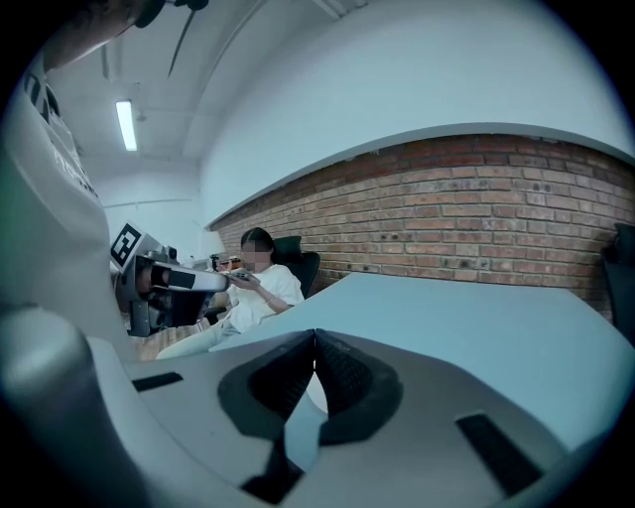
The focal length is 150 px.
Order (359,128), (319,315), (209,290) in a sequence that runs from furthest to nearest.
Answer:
(359,128) → (319,315) → (209,290)

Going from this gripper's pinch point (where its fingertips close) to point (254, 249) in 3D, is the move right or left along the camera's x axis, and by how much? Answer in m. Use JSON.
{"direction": "left", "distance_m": 0.327}

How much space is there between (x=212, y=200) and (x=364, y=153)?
96.59 inches

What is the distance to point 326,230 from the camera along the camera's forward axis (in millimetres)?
988

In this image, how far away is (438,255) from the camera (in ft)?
1.954

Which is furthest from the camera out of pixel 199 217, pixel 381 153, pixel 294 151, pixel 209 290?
pixel 199 217

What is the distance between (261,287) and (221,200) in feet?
5.953

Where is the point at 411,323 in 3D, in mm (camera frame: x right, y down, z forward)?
(265, 188, 356)

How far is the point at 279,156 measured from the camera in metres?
0.975

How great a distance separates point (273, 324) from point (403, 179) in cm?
84.7

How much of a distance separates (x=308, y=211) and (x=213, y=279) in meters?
0.962

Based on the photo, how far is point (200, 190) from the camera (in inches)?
105.66

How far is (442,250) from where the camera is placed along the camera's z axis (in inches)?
22.83

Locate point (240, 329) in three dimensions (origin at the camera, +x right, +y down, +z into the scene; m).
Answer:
(-0.366, 0.356, 0.639)

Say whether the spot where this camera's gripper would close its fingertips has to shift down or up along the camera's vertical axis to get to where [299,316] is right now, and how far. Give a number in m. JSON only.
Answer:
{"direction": "down", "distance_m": 0.144}

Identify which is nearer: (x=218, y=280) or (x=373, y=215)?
(x=218, y=280)

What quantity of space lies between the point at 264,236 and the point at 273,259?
0.142 metres

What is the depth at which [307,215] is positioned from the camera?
1078mm

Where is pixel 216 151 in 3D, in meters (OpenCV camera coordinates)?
(-1.565, -1.659, 1.814)

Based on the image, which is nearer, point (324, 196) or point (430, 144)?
point (430, 144)

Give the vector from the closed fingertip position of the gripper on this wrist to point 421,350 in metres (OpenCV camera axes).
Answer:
(0.238, 0.155, 0.151)

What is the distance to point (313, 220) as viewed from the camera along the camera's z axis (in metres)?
1.052

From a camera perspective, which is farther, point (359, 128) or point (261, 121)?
point (261, 121)

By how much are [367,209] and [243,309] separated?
84.3cm

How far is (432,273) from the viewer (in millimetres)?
623

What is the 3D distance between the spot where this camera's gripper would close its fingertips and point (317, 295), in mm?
528

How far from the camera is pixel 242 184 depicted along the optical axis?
54.27 inches
